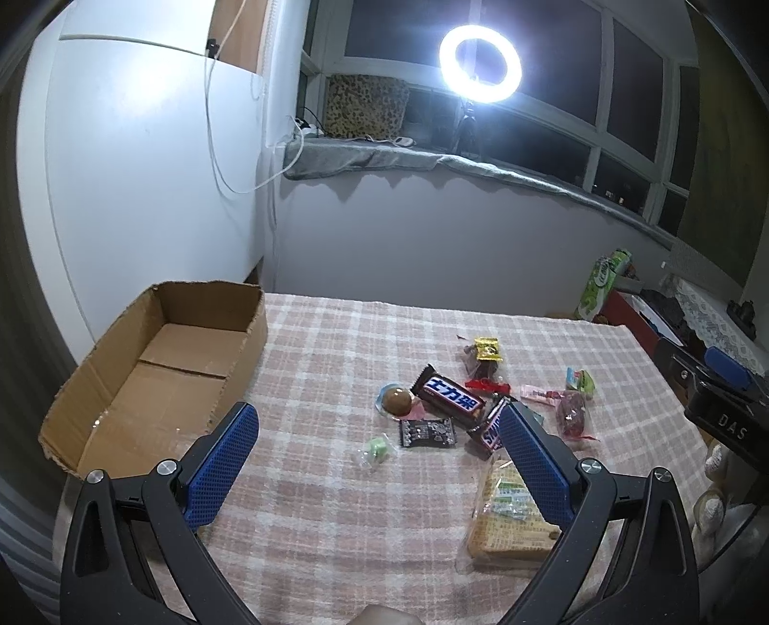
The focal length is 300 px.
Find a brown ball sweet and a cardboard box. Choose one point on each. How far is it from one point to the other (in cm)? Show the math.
Brown ball sweet: pixel (396, 400), depth ≈ 26.6 cm
Cardboard box: pixel (180, 355), depth ≈ 28.1 cm
Offset across the image ≈ 24.5 cm
Depth offset = 28.1 - 26.6 = 1.5 cm
Straight-line distance = sqrt(offset across the image^2 + depth offset^2) = sqrt(24.5^2 + 1.5^2) = 24.5 cm
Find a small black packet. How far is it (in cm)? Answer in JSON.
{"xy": [439, 435], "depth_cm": 24.8}
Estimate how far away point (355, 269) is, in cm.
84.2
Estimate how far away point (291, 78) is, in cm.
67.1
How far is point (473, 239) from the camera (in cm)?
78.8
